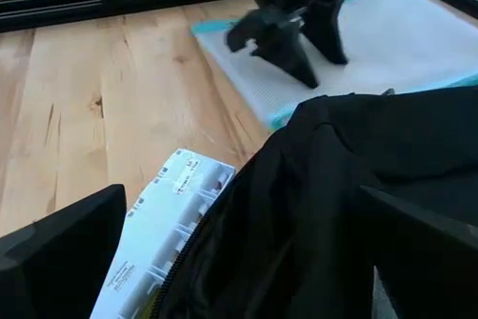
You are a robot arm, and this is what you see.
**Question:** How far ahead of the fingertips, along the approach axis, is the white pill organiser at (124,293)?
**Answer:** 4.4cm

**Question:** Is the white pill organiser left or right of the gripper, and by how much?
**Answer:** 6.3cm left

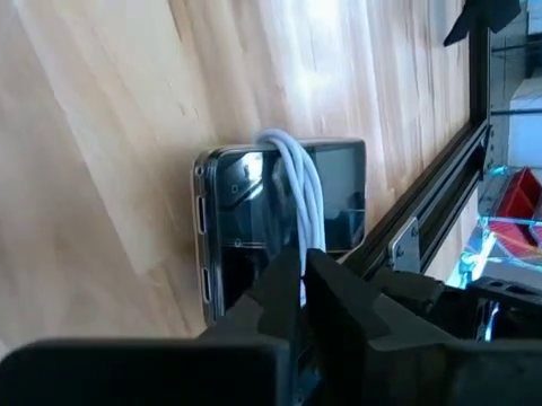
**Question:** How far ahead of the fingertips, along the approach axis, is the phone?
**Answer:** 3.4cm

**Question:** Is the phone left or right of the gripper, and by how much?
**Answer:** 2.1cm left

